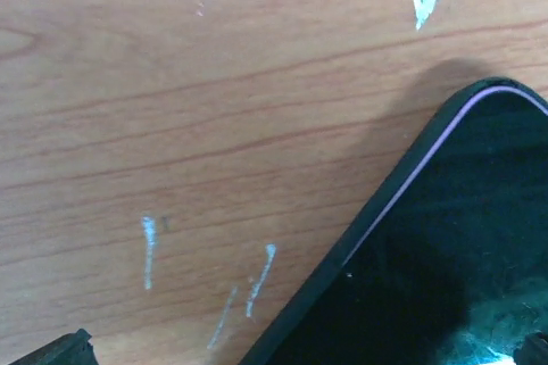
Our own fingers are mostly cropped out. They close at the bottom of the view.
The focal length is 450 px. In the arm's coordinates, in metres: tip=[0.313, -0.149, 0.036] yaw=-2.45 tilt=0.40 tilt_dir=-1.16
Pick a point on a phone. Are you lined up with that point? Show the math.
Phone: at (505, 231)
Spot straight below the gripper: (298, 339)
Gap right in the image ≈ 0.052 m
Gap up in the image ≈ 0.026 m
Image right, in the arm's axes = (cos(yaw), sin(yaw)) = (cos(-2.45), sin(-2.45)) = (-0.770, -0.638)
Image up, in the arm's axes = (-sin(yaw), cos(yaw)) = (0.638, -0.770)
Move = gap right * image right + gap up * image up = 0.052 * (-0.770, -0.638) + 0.026 * (0.638, -0.770) = (-0.023, -0.053) m
Goal = tip + move = (0.313, -0.149) + (-0.023, -0.053) = (0.290, -0.202) m
Distance to move = sqrt((-0.023)^2 + (-0.053)^2) = 0.058 m
Lined up (within 0.02 m)? 0.058 >= 0.02, so no
